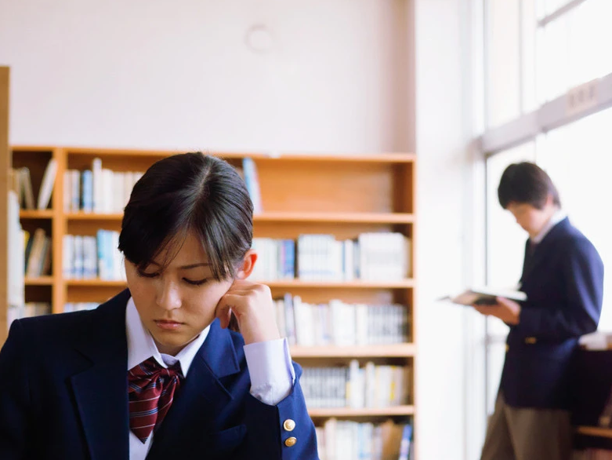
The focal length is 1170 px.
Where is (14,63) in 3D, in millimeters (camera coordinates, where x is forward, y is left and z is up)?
(6925, 1652, 949)

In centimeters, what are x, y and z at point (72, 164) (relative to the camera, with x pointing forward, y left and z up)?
(673, 129, 36)

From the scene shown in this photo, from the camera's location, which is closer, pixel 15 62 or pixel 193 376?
pixel 193 376

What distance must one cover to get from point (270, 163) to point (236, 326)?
5.00 meters

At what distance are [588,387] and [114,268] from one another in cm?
268

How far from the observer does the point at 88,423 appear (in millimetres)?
1720

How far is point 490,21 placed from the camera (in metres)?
6.98

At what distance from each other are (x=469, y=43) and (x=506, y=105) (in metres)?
0.55

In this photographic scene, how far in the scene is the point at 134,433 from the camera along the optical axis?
177cm

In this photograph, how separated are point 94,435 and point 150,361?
0.46ft

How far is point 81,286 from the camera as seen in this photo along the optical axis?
6.61 m

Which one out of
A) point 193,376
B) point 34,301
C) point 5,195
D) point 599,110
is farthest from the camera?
point 34,301

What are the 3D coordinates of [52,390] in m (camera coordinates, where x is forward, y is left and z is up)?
(1.76, 0.37, -0.24)

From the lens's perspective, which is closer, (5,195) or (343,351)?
(5,195)

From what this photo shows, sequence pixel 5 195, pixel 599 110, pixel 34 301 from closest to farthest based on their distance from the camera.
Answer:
pixel 5 195 → pixel 599 110 → pixel 34 301

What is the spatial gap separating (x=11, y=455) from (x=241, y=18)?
5632mm

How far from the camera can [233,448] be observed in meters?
1.74

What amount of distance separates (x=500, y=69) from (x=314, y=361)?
6.66 ft

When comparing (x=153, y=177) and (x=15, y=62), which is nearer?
(x=153, y=177)

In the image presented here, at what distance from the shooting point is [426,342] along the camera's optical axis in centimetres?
687

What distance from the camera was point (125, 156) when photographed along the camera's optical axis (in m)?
6.70

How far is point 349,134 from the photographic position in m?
7.23

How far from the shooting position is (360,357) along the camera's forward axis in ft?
22.7
